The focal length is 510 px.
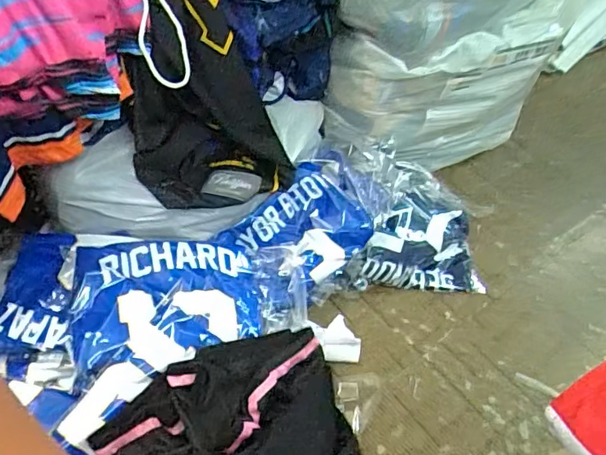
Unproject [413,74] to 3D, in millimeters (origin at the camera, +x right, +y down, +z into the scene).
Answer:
(188, -260, 876)

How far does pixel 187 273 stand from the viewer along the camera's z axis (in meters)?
0.776

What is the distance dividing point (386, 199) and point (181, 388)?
0.456m

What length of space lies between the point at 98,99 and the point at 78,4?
11.8 centimetres

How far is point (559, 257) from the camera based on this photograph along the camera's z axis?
1.000m

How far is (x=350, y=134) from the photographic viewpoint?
0.972m

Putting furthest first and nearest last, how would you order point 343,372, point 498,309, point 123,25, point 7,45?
point 498,309 → point 343,372 → point 123,25 → point 7,45

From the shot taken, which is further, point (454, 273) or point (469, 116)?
point (469, 116)

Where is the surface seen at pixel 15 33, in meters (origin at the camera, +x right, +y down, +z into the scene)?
(-0.324, -0.219, 0.579)

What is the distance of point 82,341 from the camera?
2.252 feet

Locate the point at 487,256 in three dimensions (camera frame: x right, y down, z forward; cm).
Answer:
(35.0, 5.5, 97.4)

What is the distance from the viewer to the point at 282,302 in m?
0.813

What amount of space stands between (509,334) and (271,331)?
409 millimetres

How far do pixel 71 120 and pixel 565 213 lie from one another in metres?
0.958

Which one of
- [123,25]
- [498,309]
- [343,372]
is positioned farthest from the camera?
[498,309]

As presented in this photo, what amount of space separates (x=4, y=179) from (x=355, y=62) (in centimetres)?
59.6

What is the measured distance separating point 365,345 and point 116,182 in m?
0.470

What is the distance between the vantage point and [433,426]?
762mm

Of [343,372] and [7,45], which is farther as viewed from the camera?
[343,372]

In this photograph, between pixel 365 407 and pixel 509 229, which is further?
pixel 509 229

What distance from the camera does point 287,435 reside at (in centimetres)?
65.1

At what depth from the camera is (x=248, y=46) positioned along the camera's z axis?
2.673 feet

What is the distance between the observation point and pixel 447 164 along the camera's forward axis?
1.138m
